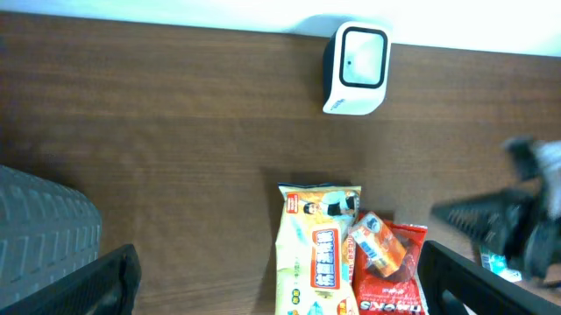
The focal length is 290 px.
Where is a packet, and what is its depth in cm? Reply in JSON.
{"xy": [314, 244], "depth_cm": 41.3}
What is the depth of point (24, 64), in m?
0.401
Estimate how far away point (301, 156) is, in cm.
46.2
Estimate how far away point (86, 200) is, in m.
0.364
